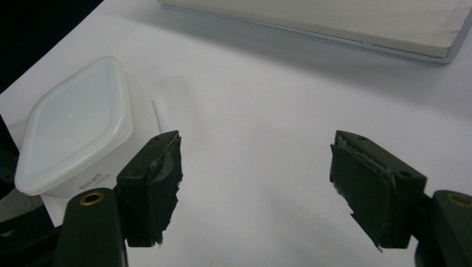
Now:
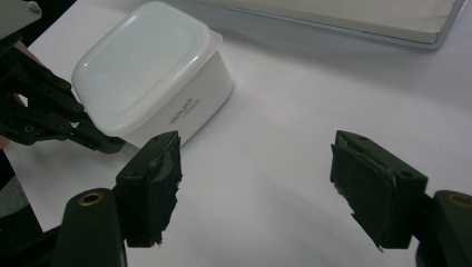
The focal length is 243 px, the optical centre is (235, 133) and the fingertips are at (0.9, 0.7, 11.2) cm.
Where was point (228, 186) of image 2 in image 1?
[228, 190]
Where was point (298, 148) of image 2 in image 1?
[299, 153]
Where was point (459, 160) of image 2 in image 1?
[469, 170]
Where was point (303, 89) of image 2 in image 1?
[307, 96]
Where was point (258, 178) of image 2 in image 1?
[258, 182]
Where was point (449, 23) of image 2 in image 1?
[460, 38]
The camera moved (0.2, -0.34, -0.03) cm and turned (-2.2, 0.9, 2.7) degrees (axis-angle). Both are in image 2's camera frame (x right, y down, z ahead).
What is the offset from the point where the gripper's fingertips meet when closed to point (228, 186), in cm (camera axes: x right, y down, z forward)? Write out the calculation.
Match in image 1: (228, 190)
Lens distortion: small
Without the rotation = (228, 190) rotated by (2.2, -0.9, -2.7) degrees = (227, 181)
Parallax in y = 181 - 186 = -5 px, too small to triangulate
Estimated depth ≈ 18.9 cm
Right of the camera = (x - centre x) × depth / focal length = (228 - 235) × 18.9 / 243 = -0.5 cm
Down from the camera = (y - centre y) × depth / focal length = (186 - 133) × 18.9 / 243 = 4.1 cm
Offset = (right, down, depth) - fingertips = (-0.5, 4.1, 18.9) - (0.9, 0.7, 11.2) = (-1.4, 3.4, 7.7) cm
Would the fingertips close on that exact spot? no
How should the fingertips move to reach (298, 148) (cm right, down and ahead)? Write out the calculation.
Match in image 1: (299, 153)
Lens distortion: small
Without the rotation = (299, 153) rotated by (2.2, -0.9, -2.7) degrees = (295, 141)
Parallax in y = 141 - 148 = -7 px, too small to triangulate
Estimated depth ≈ 18.3 cm
Right of the camera = (x - centre x) × depth / focal length = (298 - 235) × 18.3 / 243 = 4.7 cm
Down from the camera = (y - centre y) × depth / focal length = (148 - 133) × 18.3 / 243 = 1.1 cm
Offset = (right, down, depth) - fingertips = (4.7, 1.1, 18.3) - (0.9, 0.7, 11.2) = (3.8, 0.4, 7.1) cm
Would the fingertips close on that exact spot? no
